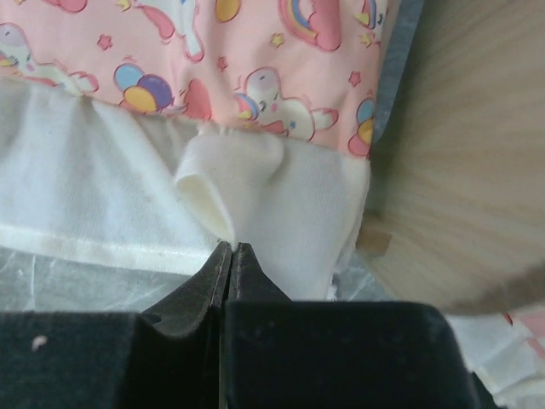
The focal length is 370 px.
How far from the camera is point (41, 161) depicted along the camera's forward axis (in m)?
0.177

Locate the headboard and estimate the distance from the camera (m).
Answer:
[496, 153], 0.120 m

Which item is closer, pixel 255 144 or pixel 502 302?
pixel 502 302

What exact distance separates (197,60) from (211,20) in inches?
0.65

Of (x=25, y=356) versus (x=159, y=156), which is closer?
(x=25, y=356)

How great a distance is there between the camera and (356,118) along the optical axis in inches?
6.21

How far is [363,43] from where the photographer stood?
0.148 m

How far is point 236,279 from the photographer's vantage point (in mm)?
98

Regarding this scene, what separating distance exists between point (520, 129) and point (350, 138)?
0.064 meters

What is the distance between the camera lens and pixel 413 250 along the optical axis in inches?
6.34

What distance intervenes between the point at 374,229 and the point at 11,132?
19.4cm

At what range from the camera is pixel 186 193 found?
6.06 inches

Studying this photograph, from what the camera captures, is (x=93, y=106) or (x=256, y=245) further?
(x=93, y=106)

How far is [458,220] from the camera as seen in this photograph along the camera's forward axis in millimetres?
132

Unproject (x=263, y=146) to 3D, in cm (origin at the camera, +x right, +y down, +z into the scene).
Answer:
(-0.4, -2.5, 16.0)

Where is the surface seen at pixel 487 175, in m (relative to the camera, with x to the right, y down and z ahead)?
(0.069, -0.009, 0.122)

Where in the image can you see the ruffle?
(54,188)

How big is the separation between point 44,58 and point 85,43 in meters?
0.024

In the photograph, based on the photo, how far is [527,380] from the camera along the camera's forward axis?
0.837ft
